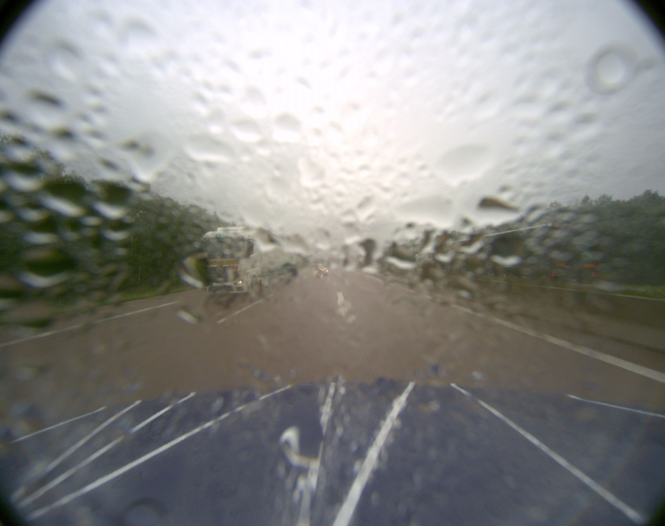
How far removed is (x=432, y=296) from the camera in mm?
11075

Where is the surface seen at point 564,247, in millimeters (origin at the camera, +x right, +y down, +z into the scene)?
(12576, -1006, 12751)

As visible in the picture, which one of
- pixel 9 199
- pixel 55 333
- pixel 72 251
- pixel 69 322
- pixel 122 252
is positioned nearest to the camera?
pixel 55 333

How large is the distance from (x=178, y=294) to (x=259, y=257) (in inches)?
231

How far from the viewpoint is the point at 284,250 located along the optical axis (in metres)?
21.3

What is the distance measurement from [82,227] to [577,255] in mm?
44143

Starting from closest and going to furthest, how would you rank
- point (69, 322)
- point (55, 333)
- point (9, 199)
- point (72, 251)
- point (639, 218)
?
point (55, 333)
point (69, 322)
point (639, 218)
point (9, 199)
point (72, 251)

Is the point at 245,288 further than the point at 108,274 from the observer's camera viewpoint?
No

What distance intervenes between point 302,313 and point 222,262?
6.43 metres

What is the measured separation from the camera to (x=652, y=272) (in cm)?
1129

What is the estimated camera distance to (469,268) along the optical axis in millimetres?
22255

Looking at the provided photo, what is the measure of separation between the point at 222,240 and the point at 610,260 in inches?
760

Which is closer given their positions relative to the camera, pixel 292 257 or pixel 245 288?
pixel 245 288

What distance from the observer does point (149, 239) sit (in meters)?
31.2

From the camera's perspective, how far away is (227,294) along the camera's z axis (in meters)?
11.8

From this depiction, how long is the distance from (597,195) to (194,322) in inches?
728

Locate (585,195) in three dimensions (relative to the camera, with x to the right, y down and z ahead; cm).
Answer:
(1269, -354, 1179)

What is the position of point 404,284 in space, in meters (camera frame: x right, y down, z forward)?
(4.90, 1.29, 16.26)

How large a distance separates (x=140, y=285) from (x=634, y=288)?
1729 inches

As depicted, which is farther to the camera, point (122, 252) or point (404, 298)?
point (122, 252)

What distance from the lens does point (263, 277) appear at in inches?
579

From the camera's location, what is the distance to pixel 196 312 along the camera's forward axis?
8.64m

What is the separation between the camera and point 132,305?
35.4 feet
